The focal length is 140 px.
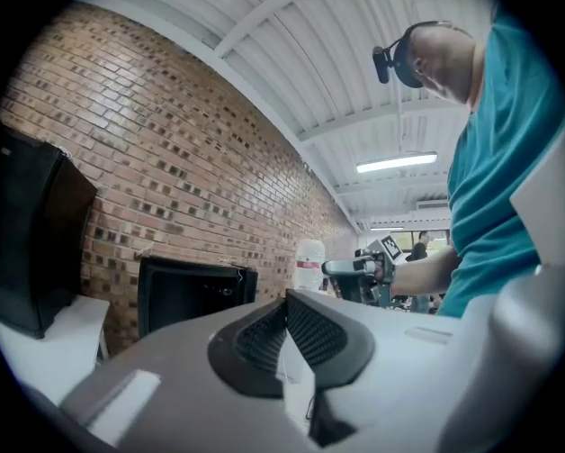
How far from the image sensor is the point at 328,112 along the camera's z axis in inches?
56.20

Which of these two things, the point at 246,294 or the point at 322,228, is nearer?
the point at 246,294

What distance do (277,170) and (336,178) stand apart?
2.09 metres

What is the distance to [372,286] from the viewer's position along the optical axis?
239 millimetres

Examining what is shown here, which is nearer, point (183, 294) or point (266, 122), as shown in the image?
point (183, 294)

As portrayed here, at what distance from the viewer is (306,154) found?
1835 mm

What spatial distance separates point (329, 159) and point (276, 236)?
78.06 inches

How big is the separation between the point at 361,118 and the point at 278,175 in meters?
1.29

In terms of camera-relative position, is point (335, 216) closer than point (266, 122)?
No

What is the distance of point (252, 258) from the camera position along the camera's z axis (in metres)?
1.03

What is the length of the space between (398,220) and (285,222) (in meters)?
4.96

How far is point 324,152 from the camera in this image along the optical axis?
2201 millimetres

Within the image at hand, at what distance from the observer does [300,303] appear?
0.305 ft

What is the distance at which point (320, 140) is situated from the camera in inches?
68.65

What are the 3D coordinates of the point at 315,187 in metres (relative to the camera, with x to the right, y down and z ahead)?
(0.520, -0.613, 2.073)

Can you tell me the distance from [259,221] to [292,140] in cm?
121.0

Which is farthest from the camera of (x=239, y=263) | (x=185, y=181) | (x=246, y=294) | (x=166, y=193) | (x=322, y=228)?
(x=322, y=228)

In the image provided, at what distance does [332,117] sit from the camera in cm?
149.5

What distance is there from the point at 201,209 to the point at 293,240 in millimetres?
1022

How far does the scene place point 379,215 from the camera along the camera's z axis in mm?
3873

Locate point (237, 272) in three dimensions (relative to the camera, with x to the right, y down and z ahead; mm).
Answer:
(-173, 179, 502)

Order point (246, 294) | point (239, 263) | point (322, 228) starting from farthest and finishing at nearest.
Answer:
1. point (322, 228)
2. point (239, 263)
3. point (246, 294)

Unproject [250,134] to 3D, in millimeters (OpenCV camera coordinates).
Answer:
(-277, -799, 1032)
